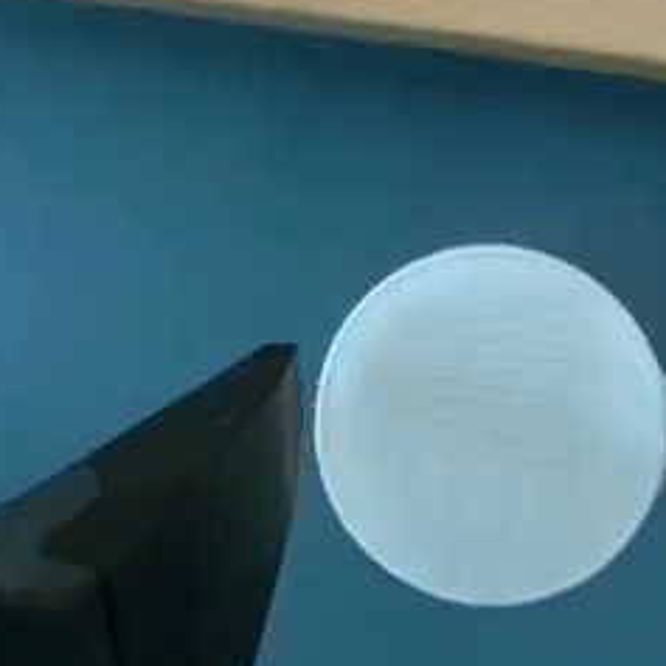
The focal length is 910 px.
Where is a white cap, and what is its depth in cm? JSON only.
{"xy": [493, 408], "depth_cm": 11.8}
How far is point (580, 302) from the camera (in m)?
0.120
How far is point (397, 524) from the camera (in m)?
0.118
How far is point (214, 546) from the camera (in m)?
0.075
